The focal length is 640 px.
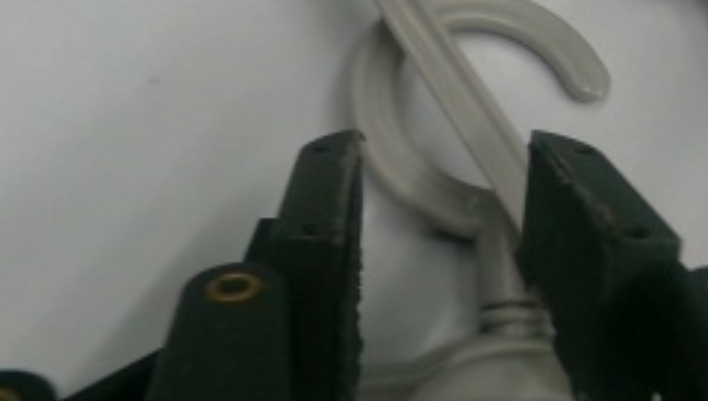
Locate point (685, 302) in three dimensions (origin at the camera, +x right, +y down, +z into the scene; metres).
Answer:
(0.036, 0.011, 0.068)

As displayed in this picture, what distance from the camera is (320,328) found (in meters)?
0.079

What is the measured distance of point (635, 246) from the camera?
7.3 centimetres

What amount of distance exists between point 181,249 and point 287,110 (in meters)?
0.040

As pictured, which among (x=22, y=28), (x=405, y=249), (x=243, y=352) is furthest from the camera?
(x=22, y=28)

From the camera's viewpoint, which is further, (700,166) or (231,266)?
(700,166)

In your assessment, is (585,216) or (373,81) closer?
(585,216)

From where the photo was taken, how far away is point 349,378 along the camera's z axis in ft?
0.279

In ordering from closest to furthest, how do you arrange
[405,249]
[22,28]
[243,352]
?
[243,352], [405,249], [22,28]

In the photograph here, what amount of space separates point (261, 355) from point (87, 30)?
12.7 centimetres

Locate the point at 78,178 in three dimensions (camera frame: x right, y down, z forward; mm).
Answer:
(-62, -5, 147)

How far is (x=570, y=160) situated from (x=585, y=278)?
0.019 metres

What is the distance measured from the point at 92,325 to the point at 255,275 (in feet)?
0.246

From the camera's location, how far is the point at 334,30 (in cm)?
16.1

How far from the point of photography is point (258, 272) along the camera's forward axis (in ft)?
0.251

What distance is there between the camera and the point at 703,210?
0.144 meters

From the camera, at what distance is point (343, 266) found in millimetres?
80

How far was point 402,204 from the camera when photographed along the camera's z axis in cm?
14.0

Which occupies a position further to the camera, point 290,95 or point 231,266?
point 290,95

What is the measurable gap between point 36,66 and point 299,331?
0.382 feet

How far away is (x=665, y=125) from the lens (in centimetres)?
15.2

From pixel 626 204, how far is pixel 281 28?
0.352ft

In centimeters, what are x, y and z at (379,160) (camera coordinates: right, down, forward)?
(0.6, -0.9, 13.9)
